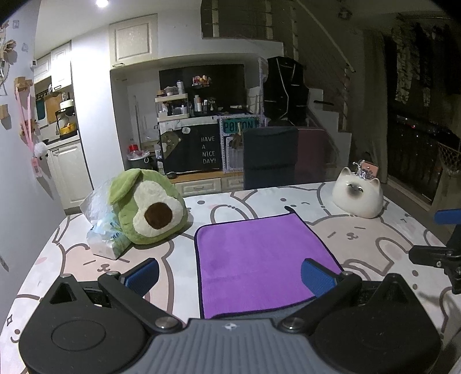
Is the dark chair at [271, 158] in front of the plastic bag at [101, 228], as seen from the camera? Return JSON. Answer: {"answer": false}
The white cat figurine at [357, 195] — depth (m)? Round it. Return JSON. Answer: {"answer_m": 0.5}
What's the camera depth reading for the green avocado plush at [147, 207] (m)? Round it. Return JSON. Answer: {"answer_m": 0.5}
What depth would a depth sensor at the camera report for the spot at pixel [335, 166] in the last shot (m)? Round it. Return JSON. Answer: {"answer_m": 2.4}
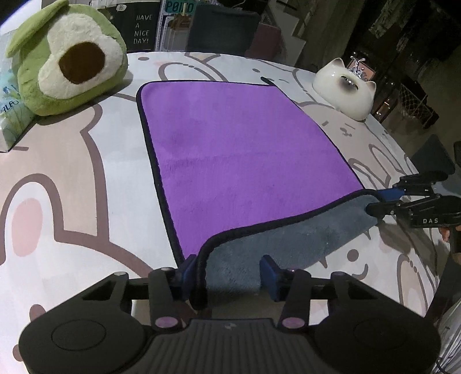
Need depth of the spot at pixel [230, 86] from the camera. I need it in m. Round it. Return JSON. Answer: {"answer_m": 0.3}
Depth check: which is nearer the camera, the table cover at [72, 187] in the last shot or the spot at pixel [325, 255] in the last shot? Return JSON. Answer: {"answer": "table cover at [72, 187] in the last shot"}
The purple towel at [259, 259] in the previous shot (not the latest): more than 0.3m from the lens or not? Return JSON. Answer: {"answer": true}
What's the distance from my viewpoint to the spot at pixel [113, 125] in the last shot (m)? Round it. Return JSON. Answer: {"answer_m": 0.2}
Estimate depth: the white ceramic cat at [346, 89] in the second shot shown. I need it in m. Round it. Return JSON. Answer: {"answer_m": 0.4}
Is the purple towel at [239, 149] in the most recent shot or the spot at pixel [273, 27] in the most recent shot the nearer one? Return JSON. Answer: {"answer": "purple towel at [239, 149] in the most recent shot"}
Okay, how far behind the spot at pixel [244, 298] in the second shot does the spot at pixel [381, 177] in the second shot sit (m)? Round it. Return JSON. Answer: {"answer_m": 0.2}
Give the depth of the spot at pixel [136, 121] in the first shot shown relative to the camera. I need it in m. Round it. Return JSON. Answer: {"answer_m": 2.2}
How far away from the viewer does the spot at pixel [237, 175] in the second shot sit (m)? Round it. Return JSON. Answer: {"answer_m": 0.2}
